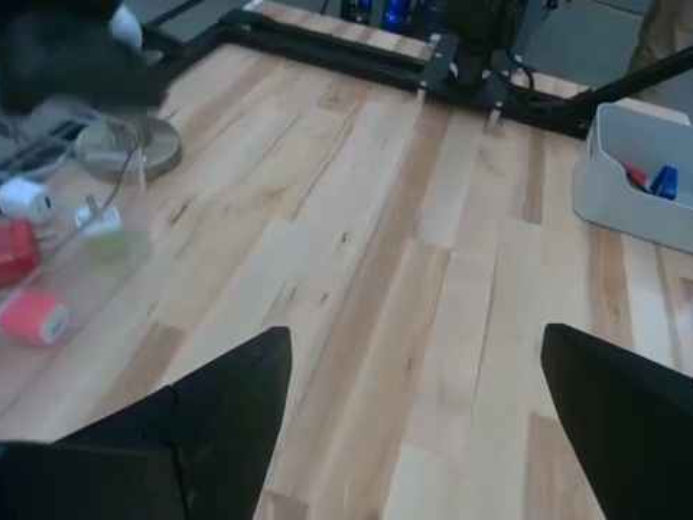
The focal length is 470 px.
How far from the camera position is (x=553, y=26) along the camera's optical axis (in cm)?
325.3

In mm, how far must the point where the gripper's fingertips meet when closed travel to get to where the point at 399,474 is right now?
241

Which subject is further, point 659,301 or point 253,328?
point 659,301

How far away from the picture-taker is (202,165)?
1.718 ft

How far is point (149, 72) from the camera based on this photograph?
0.758 ft

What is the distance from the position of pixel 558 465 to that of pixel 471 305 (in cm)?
14.9

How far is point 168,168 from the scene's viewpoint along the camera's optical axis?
506mm

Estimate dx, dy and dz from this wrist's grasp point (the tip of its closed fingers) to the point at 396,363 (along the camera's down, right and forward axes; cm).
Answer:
(6.2, 2.2, 26.4)

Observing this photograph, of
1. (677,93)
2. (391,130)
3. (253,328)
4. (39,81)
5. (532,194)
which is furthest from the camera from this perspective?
(677,93)

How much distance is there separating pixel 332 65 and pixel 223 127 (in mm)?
228

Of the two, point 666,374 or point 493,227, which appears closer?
point 666,374

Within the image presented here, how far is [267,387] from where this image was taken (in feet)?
0.293

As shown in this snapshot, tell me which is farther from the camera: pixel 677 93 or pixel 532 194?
pixel 677 93

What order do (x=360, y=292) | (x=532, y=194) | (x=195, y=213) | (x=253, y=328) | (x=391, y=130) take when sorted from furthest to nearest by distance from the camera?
(x=391, y=130)
(x=532, y=194)
(x=195, y=213)
(x=360, y=292)
(x=253, y=328)

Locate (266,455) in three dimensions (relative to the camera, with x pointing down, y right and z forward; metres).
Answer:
(0.038, -0.015, 0.090)

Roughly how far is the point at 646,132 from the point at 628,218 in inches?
5.40

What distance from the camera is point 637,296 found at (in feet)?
1.468

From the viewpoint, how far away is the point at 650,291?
0.456 m

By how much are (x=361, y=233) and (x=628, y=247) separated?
0.302 metres

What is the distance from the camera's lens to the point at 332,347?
1.243 feet

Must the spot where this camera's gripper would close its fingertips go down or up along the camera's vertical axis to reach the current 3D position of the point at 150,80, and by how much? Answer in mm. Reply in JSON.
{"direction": "up", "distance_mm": 106}

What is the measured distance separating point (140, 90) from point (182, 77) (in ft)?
1.559

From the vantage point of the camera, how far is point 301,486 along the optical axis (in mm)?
304

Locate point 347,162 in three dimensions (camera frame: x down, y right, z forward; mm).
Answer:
(-115, 2, 557)

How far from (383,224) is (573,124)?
0.366 m

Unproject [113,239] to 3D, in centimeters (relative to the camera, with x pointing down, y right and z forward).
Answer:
(-1.9, -20.7, 43.2)

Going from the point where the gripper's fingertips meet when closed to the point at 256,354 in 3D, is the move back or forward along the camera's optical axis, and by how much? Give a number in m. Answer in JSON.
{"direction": "back", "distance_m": 0.021}
